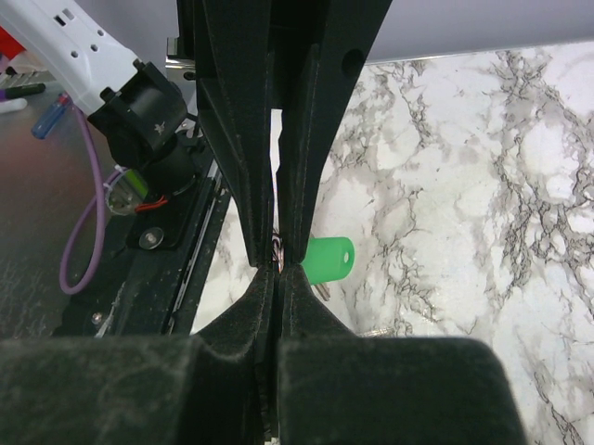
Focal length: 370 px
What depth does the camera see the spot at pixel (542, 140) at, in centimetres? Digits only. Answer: 39.4
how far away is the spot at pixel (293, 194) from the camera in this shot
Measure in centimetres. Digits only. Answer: 13.7
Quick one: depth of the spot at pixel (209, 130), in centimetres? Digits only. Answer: 16.2
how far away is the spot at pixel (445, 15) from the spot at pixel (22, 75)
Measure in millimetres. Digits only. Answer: 842
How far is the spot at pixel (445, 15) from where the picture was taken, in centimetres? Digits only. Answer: 52.1
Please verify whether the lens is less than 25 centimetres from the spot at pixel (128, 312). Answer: no
